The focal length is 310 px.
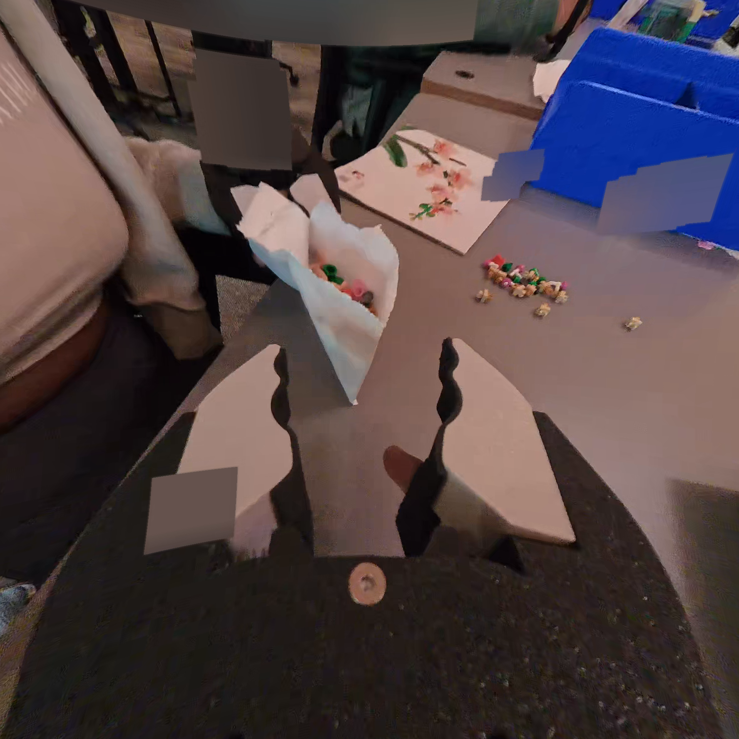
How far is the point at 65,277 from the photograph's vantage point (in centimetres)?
20.5

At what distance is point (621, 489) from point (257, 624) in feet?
0.760

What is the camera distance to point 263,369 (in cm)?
10.6

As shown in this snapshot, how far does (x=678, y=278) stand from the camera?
0.314 metres

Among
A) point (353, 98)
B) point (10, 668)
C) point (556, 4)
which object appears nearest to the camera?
point (10, 668)

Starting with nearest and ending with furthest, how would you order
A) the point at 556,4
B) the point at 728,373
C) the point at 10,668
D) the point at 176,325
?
1. the point at 10,668
2. the point at 728,373
3. the point at 176,325
4. the point at 556,4

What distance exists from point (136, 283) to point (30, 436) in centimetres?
15.7

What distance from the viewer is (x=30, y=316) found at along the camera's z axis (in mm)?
188

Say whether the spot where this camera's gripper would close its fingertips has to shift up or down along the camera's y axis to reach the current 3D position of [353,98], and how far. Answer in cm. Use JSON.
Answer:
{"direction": "up", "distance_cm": 70.0}

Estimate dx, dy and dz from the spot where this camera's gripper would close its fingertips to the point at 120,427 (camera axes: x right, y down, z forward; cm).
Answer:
(-21.0, 6.0, 12.0)

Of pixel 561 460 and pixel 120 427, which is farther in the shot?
pixel 120 427

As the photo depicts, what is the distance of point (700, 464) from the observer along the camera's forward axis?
8.20 inches

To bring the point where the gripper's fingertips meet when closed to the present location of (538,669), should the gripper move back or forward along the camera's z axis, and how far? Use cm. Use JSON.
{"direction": "back", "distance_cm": 10.2}

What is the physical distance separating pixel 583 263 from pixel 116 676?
1.302ft

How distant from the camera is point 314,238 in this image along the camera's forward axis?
0.648 feet

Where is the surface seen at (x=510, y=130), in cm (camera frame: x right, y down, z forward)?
(21.1, -35.6, 46.2)

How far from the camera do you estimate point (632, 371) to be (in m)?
0.245

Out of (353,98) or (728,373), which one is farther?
(353,98)

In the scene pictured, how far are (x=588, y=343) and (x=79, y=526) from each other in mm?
422

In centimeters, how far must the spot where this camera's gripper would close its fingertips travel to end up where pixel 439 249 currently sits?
20.4

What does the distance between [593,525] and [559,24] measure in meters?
0.957

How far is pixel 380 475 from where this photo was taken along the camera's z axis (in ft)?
0.602

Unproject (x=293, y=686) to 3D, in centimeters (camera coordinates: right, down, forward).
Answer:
(-1.0, 4.0, 4.0)

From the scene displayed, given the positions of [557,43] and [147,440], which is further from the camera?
[557,43]

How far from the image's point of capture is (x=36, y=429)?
8.64 inches

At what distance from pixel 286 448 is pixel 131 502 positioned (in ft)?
0.107

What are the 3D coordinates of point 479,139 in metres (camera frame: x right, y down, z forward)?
(0.154, -0.322, 0.434)
